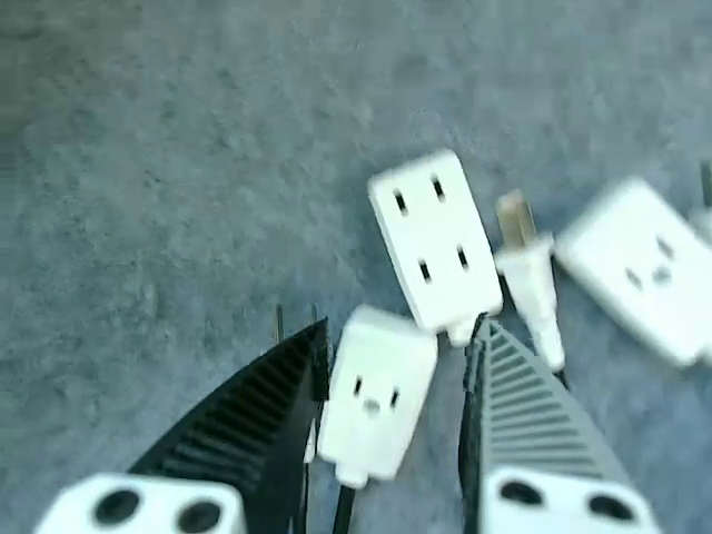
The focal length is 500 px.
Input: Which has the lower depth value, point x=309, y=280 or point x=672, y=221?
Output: point x=672, y=221
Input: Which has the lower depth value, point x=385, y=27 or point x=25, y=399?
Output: point x=385, y=27
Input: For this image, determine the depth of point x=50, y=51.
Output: 173 mm
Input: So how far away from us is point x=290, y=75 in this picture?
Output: 163 mm
